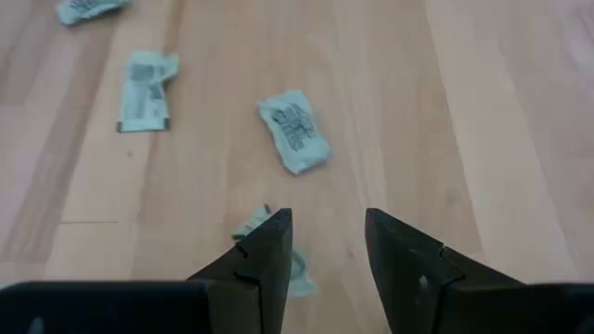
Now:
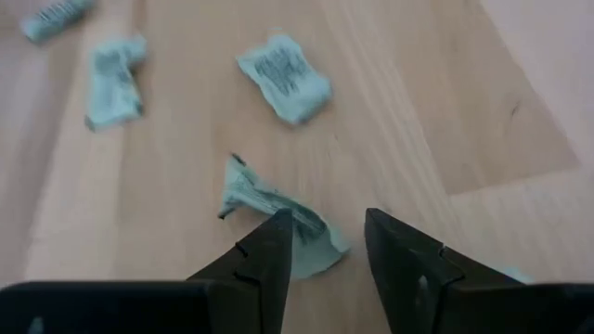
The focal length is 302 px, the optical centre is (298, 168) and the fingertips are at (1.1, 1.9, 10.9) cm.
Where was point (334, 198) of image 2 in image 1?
[316, 241]
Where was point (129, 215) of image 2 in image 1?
[150, 218]
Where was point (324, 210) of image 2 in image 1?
[306, 251]
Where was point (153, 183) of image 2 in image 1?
[173, 195]
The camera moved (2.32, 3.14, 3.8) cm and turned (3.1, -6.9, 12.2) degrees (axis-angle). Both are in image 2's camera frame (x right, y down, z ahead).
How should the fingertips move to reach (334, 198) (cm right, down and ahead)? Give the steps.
In image 1: (316, 241)
Lens distortion: small
Without the rotation = (316, 241) rotated by (-3.1, 6.9, -12.2) degrees = (371, 250)
Shift in y = 250 - 198 = 52 px
Pixels from centre = 250 - 168 = 82 px
Depth = (focal length · move down - pixels from centre · move ahead) / shift = (302 · 3.14 - 82 · 3.8) / 52 = (948.28 - 311.6) / 52 = 636.68 / 52 = 12.2 cm
Right of the camera = (x - centre x) · depth / focal length = (334 - 298) · 12.2 / 302 = 1.5 cm
Down from the camera = (y - centre y) · depth / focal length = (198 - 168) · 12.2 / 302 = 1.2 cm
Offset = (right, down, depth) - fingertips = (1.5, 1.2, 12.2) - (1.1, 1.9, 10.9) = (0.4, -0.7, 1.3) cm
Between the fingers? maybe
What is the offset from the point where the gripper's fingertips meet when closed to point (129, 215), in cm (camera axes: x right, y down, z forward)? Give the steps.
In image 1: (150, 218)
Lens distortion: small
Without the rotation = (150, 218) rotated by (-3.1, 6.9, -12.2) degrees = (206, 258)
Shift in x = 206 - 129 = 77 px
Pixels from centre = 206 - 298 = -92 px
Depth = (focal length · move right - pixels from centre · move ahead) / shift = (302 · 2.32 - (-92) · 3.8) / 77 = (700.64 - (-349.6)) / 77 = 1050.24 / 77 = 13.6 cm
Right of the camera = (x - centre x) · depth / focal length = (129 - 298) · 13.6 / 302 = -7.6 cm
Down from the camera = (y - centre y) · depth / focal length = (215 - 168) · 13.6 / 302 = 2.1 cm
Offset = (right, down, depth) - fingertips = (-7.6, 2.1, 13.6) - (1.1, 1.9, 10.9) = (-8.7, 0.2, 2.7) cm
Between the fingers? no
